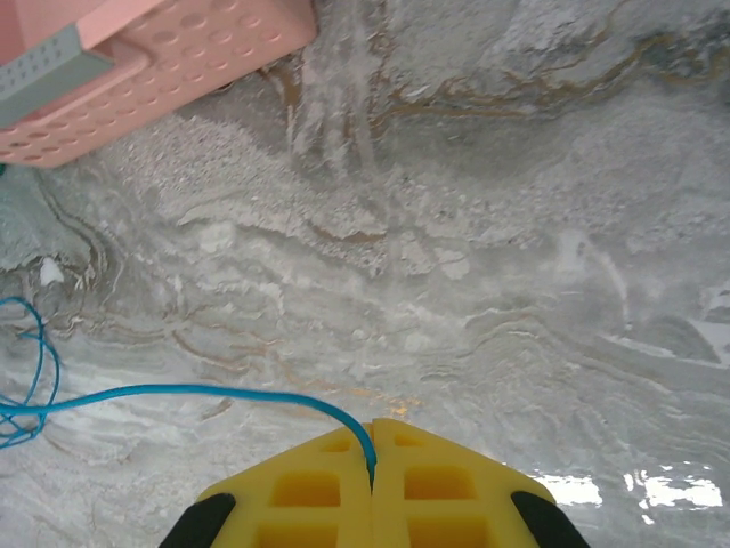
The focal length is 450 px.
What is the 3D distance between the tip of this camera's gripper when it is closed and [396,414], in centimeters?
11.5

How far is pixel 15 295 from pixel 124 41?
0.222 metres

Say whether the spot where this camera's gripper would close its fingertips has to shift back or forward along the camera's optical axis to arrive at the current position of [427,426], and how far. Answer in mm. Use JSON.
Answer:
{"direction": "forward", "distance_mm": 106}

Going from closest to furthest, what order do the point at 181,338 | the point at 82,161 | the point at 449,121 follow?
the point at 449,121
the point at 181,338
the point at 82,161

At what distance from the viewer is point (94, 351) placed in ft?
0.892

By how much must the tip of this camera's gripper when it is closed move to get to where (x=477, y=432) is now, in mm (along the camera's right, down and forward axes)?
(47, 32, 98)

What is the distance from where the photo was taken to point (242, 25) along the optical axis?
178mm

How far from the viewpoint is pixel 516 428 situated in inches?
7.29

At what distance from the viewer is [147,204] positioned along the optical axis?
0.251 metres

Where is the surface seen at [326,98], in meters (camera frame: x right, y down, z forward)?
(-0.019, -0.083, 0.209)

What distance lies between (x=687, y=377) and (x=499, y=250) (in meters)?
0.082

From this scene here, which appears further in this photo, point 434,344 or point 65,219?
point 65,219

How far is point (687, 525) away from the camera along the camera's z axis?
0.165 meters

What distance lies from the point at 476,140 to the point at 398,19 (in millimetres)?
65

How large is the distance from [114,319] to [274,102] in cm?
16.0

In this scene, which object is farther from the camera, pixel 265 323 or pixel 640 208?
pixel 265 323

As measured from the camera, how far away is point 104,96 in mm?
199

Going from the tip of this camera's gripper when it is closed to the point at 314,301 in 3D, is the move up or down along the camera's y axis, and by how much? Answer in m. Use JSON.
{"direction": "up", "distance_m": 0.022}

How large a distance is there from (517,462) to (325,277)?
4.59 inches

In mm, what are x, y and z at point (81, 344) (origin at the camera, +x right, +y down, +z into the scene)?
(-178, 43, 275)

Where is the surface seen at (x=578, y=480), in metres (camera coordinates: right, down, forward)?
(0.085, 0.083, 0.177)

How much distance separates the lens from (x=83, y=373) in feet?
0.906

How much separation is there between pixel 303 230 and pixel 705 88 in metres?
0.168

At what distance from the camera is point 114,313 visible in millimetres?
264

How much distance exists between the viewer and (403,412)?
20.3cm

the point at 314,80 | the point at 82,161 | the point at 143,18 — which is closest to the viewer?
the point at 143,18

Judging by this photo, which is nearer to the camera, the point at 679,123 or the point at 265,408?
the point at 679,123
